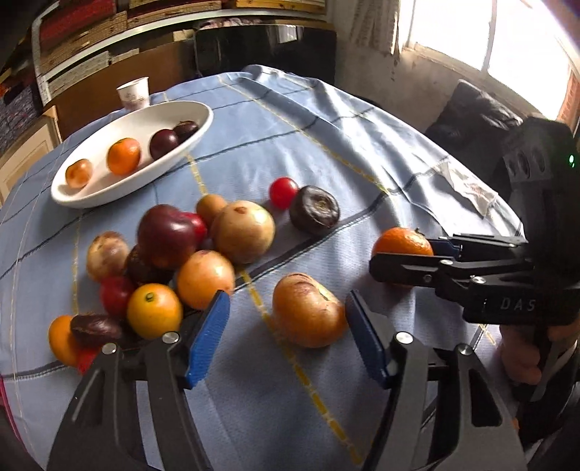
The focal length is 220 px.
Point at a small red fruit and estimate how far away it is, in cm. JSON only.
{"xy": [284, 192], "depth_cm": 18.4}
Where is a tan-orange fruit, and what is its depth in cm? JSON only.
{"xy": [309, 315], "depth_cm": 10.0}
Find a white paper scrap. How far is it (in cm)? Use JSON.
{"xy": [467, 188], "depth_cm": 23.0}
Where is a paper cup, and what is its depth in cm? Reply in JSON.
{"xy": [135, 91], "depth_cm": 30.5}
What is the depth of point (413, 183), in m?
0.23
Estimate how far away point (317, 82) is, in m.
0.42
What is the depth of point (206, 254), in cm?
13.4
